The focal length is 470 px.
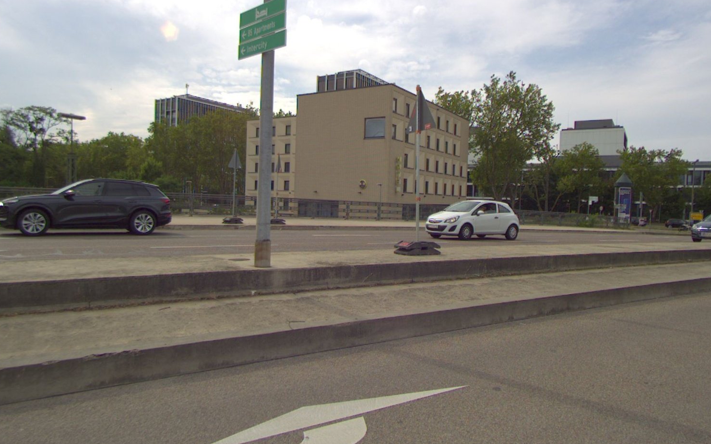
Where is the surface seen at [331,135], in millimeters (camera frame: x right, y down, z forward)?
(-2845, -9543, 54223)

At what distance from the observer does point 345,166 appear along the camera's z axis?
2106 inches

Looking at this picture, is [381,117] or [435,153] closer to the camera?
[381,117]

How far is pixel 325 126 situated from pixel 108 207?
4237cm

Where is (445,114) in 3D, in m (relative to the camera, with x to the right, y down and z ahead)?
(12.22, -14.12, 65.08)

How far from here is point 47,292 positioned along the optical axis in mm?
4677

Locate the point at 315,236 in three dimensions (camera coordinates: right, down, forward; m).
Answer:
(-1.26, 0.43, 14.84)

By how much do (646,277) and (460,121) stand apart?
64.1m

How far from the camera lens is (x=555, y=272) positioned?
8766 mm

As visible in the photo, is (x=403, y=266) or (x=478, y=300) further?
(x=403, y=266)

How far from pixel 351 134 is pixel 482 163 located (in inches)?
1240

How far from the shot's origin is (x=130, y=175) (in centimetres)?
6891

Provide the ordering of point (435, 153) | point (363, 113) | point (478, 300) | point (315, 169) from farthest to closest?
1. point (435, 153)
2. point (315, 169)
3. point (363, 113)
4. point (478, 300)

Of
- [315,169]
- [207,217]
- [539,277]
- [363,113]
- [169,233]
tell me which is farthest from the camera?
[315,169]

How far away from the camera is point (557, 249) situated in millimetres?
10067

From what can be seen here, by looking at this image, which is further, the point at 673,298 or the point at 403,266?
the point at 673,298

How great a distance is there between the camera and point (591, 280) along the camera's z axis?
8.26 metres

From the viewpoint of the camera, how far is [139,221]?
1433 cm

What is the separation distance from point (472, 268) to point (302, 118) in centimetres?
5043

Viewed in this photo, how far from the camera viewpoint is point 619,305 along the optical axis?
25.3 ft

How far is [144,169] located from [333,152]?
3708cm

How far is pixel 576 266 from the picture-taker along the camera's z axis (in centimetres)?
962

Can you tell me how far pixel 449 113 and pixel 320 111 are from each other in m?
20.4
